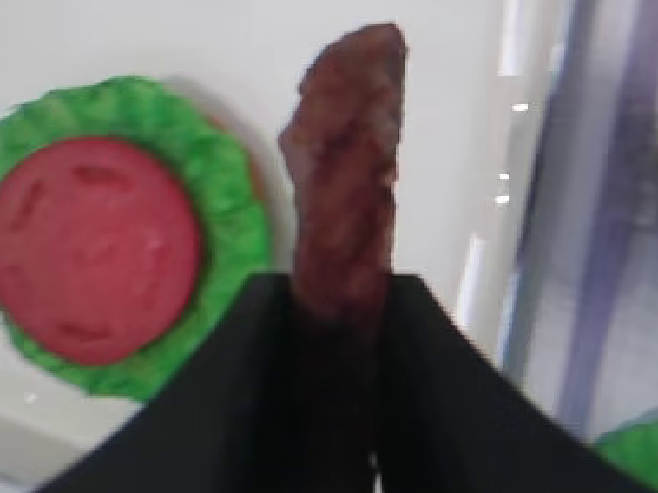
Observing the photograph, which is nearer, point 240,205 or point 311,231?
point 311,231

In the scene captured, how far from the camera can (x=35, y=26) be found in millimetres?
333

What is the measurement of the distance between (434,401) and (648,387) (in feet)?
0.736

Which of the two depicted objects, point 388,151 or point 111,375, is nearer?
point 388,151

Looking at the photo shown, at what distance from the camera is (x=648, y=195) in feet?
0.909

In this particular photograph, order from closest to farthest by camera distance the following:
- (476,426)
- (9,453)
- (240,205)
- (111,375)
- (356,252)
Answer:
(476,426)
(356,252)
(240,205)
(111,375)
(9,453)

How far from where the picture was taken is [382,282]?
110 mm

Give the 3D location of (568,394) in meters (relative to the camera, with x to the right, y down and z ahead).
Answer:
(0.081, 0.050, 0.294)

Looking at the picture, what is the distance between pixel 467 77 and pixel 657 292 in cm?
9.4

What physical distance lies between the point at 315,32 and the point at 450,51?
0.162 ft

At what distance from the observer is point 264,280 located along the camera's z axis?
0.381 feet

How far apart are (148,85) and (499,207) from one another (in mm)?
131

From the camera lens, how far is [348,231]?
10.7cm

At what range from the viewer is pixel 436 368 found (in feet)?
0.302

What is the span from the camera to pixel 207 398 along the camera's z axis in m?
0.086

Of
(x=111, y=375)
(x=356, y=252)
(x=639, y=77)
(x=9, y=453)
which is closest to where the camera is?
(x=356, y=252)

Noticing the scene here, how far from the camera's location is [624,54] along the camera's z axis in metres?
0.272

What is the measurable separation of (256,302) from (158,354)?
0.211 m

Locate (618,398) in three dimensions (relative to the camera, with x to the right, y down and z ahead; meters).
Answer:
(0.096, 0.050, 0.290)

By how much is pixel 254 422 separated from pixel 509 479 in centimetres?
2.5

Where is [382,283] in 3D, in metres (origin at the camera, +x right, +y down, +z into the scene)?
(0.007, 0.005, 0.110)

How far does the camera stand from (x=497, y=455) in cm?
7.6

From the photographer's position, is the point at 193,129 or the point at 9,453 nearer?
the point at 193,129
